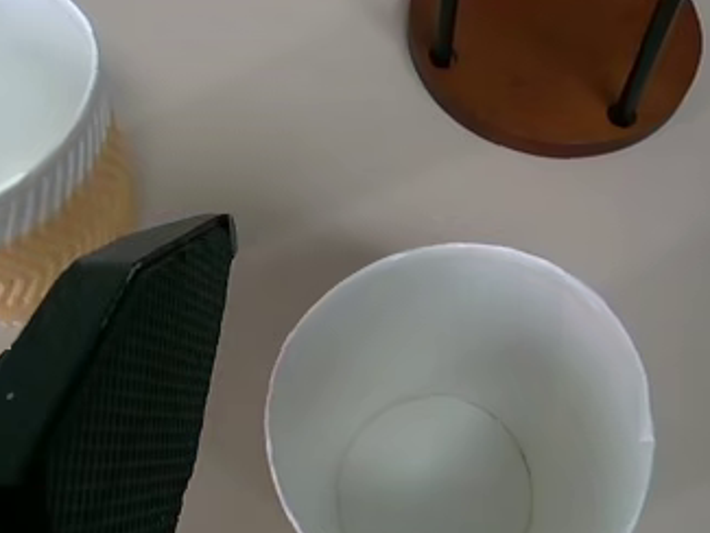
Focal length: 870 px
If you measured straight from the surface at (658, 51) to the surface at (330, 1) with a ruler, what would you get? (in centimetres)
Roughly 12.1 cm in a straight line.

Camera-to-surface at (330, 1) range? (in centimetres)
About 31.1 cm from the camera.

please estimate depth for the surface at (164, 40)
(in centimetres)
Somewhere near 30.7 cm.

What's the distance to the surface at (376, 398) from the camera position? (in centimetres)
Estimated at 23.5 cm.

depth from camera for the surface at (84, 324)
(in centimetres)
About 7.2 cm from the camera.

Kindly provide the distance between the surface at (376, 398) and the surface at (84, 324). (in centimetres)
My estimate is 16.8 cm.

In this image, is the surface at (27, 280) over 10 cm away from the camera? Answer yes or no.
Yes

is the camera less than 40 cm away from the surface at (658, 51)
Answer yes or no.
Yes

